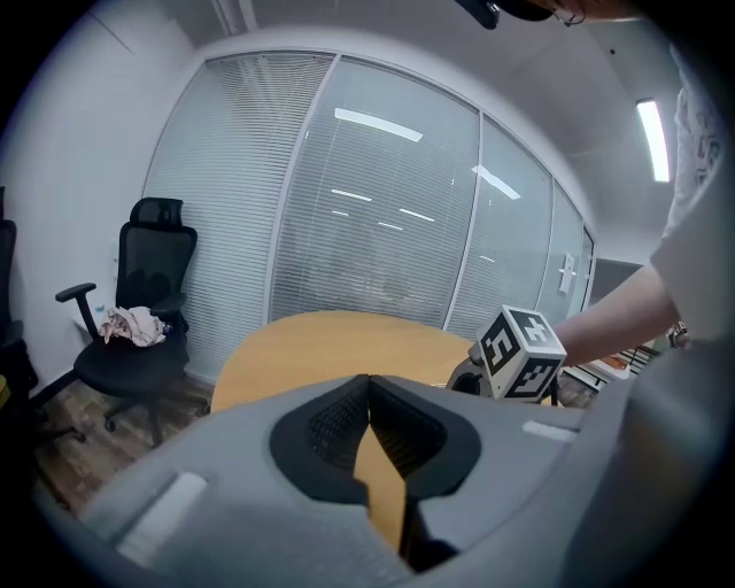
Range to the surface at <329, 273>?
898mm
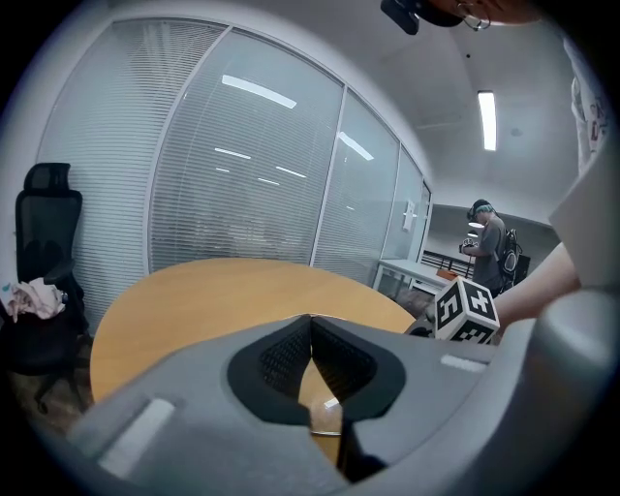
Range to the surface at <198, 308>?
310mm
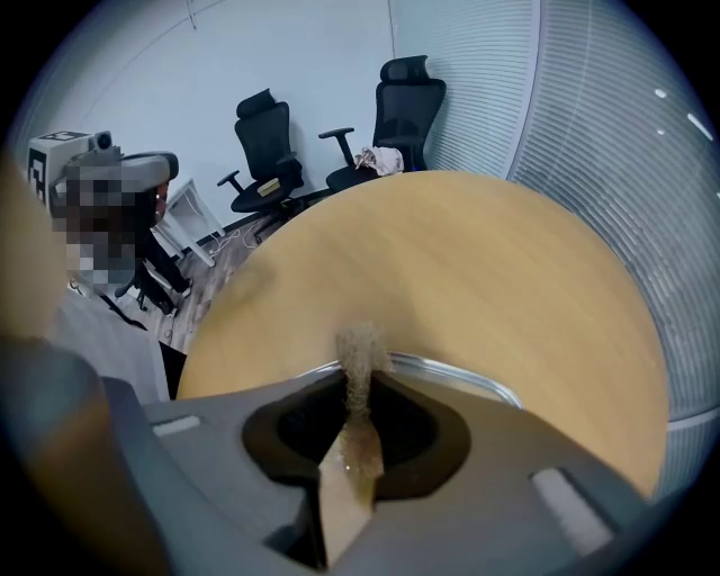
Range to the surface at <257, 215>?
1609mm
